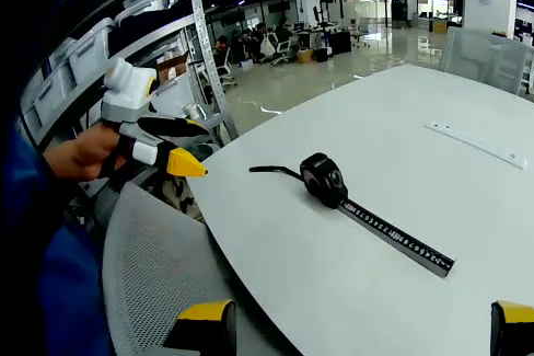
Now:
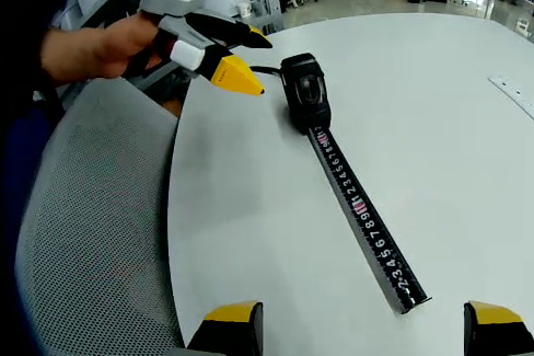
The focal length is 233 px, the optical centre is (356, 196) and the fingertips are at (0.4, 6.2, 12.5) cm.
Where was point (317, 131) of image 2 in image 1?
[343, 204]
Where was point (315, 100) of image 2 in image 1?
[339, 184]
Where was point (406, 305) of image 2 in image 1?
[446, 269]
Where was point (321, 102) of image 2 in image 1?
[340, 184]
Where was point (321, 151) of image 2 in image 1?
[353, 215]
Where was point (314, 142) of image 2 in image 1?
[345, 211]
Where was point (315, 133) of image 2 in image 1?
[342, 205]
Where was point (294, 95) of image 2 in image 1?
[325, 185]
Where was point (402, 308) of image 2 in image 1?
[445, 272]
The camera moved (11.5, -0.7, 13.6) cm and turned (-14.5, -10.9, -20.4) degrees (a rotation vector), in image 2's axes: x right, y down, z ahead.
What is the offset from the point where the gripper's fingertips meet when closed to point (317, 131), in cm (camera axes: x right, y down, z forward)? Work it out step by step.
Same point in image 1: (343, 204)
Lens distortion: small
Corrected for the turn = (343, 204) rotated by (14.5, 10.9, 20.4) degrees = (396, 148)
Disparity in x = 396 - 317 = 79 px
Pixels from centre = 396 - 356 = 40 px
Depth = (focal length × move right - pixels from centre × move ahead) / disparity = (233 × 11.5 - 40 × 13.6) / 79 = (2679.5 - 544) / 79 = 2135.5 / 79 = 27.0 cm
Right of the camera ≈ -4.6 cm
Down from the camera ≈ -7.8 cm
Offset = (right, down, depth) - fingertips = (-4.6, -7.8, 27.0) - (0.4, 6.2, 12.5) = (-5.0, -14.0, 14.5) cm
Between the fingers? no
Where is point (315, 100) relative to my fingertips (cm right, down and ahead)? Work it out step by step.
Same point in image 1: (339, 184)
Lens distortion: small
Corrected for the turn = (339, 184) rotated by (14.5, 10.9, 20.4) degrees = (399, 126)
Disparity in x = 399 - 315 = 84 px
Pixels from centre = 399 - 356 = 43 px
Depth = (focal length × move right - pixels from centre × move ahead) / disparity = (233 × 11.5 - 43 × 13.6) / 84 = (2679.5 - 584.8) / 84 = 2094.7 / 84 = 24.9 cm
Right of the camera ≈ -4.7 cm
Down from the camera ≈ -11.1 cm
Offset = (right, down, depth) - fingertips = (-4.7, -11.1, 24.9) - (0.4, 6.2, 12.5) = (-5.1, -17.3, 12.4) cm
Between the fingers? no
